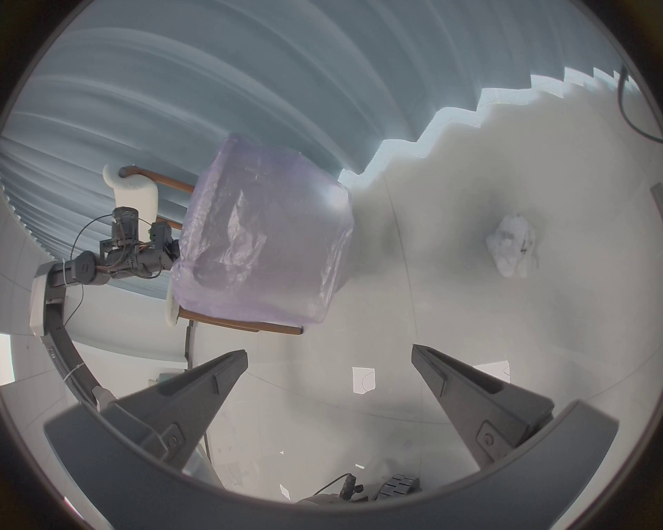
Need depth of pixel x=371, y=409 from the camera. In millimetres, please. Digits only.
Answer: 367
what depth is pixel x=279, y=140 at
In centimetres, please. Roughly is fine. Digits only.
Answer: 47
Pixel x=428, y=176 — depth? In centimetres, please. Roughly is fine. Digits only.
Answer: 43
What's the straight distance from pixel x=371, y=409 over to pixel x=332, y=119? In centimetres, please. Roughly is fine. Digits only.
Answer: 78
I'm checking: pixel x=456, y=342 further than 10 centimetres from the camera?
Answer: Yep.
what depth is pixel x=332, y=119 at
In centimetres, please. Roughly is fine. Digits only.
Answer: 42
